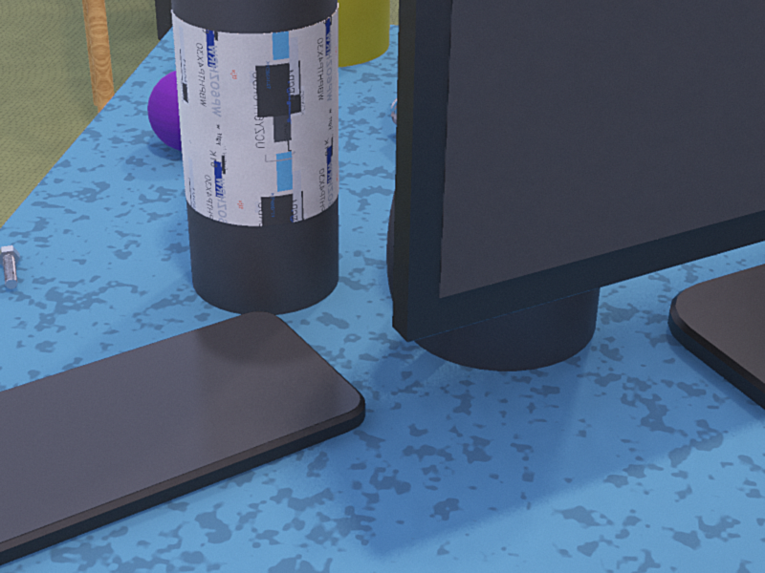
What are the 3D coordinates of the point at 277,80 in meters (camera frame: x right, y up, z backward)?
(-0.037, 0.072, -0.452)

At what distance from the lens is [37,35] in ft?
9.022

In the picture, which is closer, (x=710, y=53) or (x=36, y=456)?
(x=710, y=53)

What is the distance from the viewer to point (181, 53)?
460 mm

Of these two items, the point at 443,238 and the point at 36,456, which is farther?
the point at 36,456

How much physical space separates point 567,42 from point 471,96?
0.091ft

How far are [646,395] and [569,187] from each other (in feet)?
0.501

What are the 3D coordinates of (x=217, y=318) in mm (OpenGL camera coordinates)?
(-64, -12, -499)

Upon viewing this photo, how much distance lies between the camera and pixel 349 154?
62.7 cm

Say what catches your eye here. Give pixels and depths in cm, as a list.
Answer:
- bolt (10, 265): 51.9 cm

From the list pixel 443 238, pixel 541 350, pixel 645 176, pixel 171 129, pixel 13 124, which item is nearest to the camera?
pixel 443 238

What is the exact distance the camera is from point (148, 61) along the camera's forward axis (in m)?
0.728

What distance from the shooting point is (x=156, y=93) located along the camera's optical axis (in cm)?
60.8

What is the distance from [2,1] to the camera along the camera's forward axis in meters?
2.936

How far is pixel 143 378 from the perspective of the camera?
1.477ft

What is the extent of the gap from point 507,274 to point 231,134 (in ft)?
0.536

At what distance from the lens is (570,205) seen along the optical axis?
33.2 centimetres

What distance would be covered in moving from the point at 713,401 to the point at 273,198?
175 millimetres
